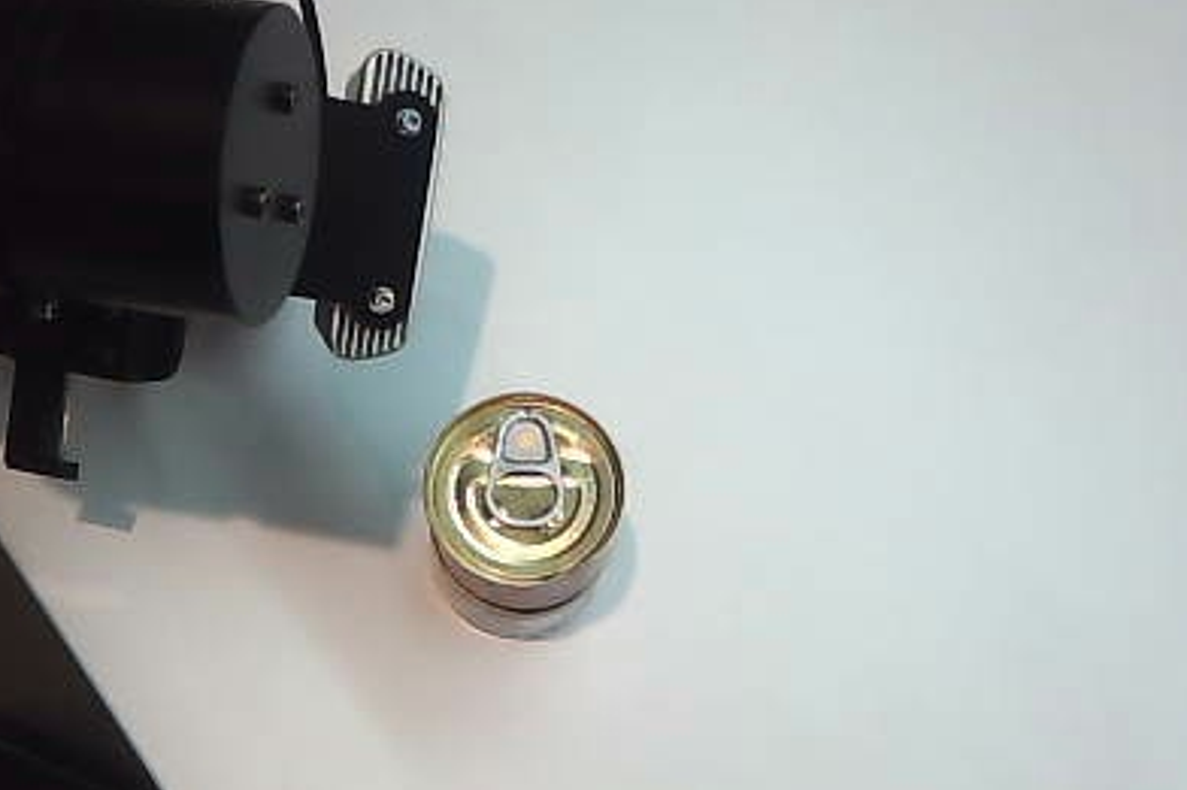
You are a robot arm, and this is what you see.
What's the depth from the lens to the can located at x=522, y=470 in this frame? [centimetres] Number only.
36.7
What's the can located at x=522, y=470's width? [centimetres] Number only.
5.1
